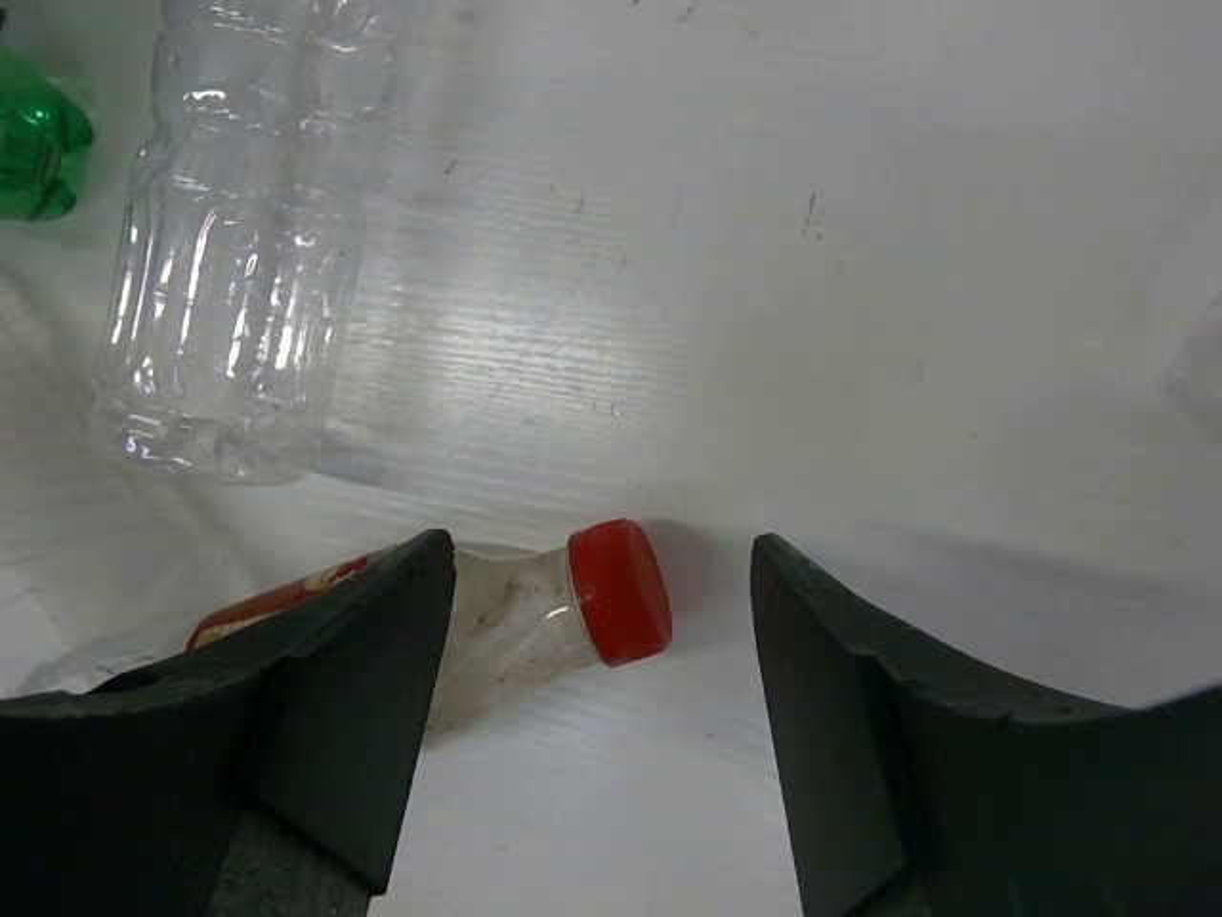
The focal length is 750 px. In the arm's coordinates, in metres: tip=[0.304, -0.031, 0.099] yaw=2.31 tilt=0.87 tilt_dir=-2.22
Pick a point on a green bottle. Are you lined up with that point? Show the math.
Green bottle: at (44, 125)
Where the gripper would land if lowered vertically: (668, 510)
Error right in the image: about -0.210 m
Error up in the image: about 0.127 m
Image right, in the arm's axes = (cos(yaw), sin(yaw)) = (cos(2.31), sin(2.31)) = (-0.674, 0.739)
Image up, in the arm's axes = (-sin(yaw), cos(yaw)) = (-0.739, -0.674)
Move = error right * image right + error up * image up = -0.210 * (-0.674, 0.739) + 0.127 * (-0.739, -0.674) = (0.048, -0.241) m
New position = tip + move = (0.304, -0.031) + (0.048, -0.241) = (0.352, -0.272) m
Distance to move = sqrt(0.048^2 + (-0.241)^2) = 0.246 m
Lined up (within 0.02 m)? 0.246 >= 0.02, so no
